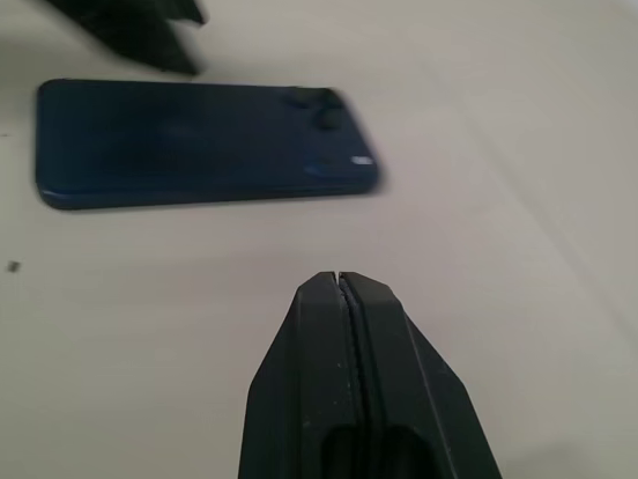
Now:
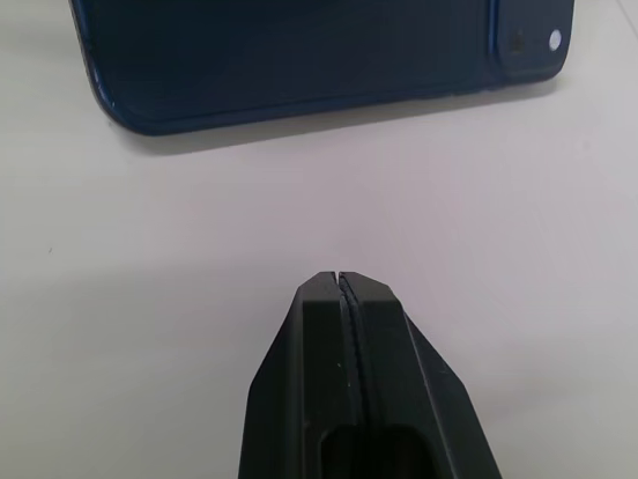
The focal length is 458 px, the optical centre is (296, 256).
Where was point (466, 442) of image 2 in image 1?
on the gripper
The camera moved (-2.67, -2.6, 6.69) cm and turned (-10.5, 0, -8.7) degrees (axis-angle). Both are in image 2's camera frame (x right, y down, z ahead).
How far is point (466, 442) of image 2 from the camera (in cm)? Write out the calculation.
Same point in image 1: it moves with the camera, so can't triangulate
Depth ≈ 5.7 cm
